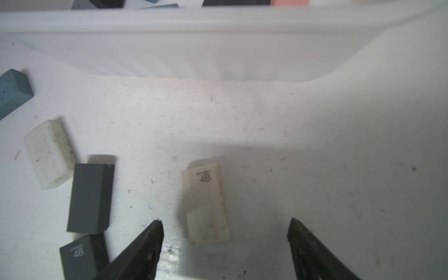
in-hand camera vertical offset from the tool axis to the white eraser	0.8 cm up
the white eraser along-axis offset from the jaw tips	1.0 cm
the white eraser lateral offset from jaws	1.2 cm to the left
